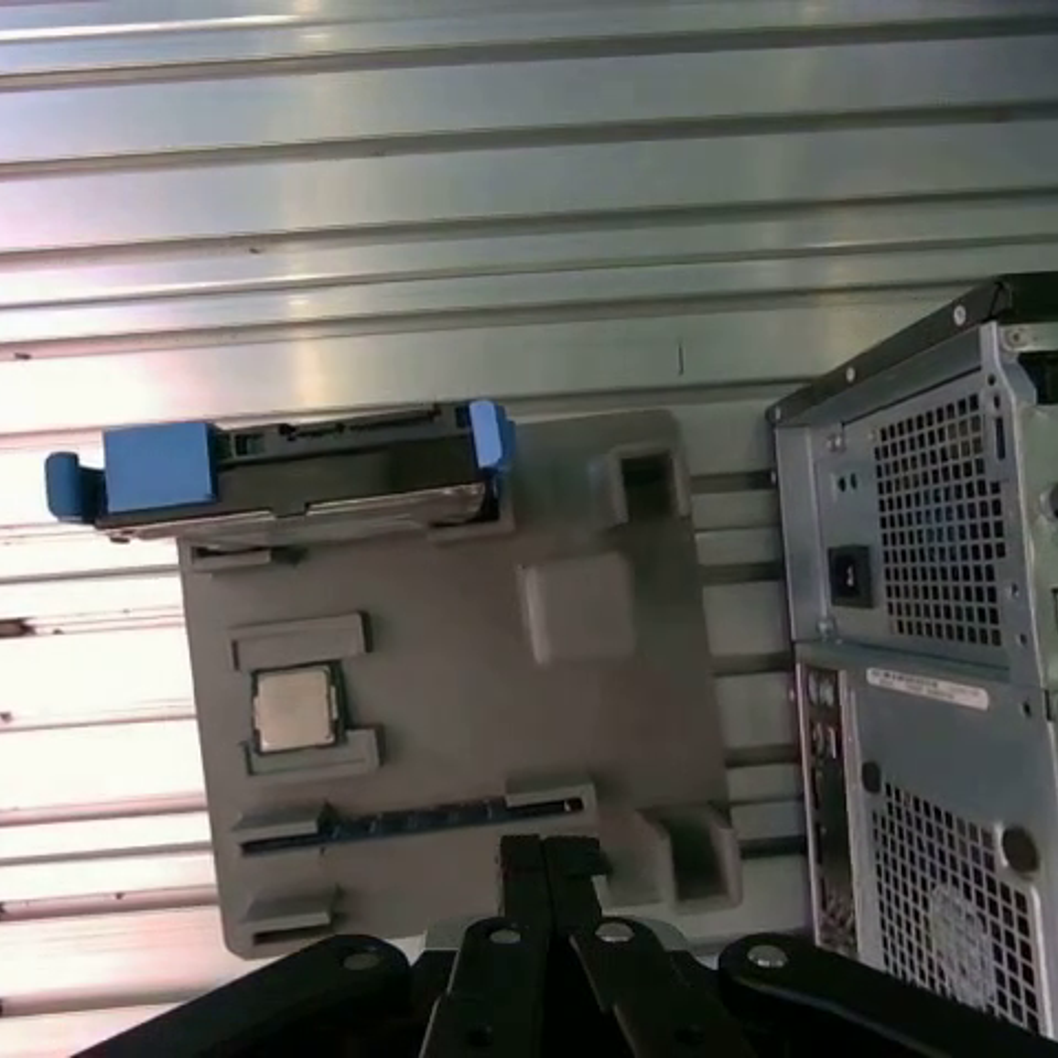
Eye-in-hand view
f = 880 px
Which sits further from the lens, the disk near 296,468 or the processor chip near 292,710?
The processor chip is farther.
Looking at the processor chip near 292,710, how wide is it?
Looks like 3.3 centimeters.
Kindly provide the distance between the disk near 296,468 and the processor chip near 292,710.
Around 16.3 centimeters.
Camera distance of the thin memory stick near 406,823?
That's 35.3 centimeters.
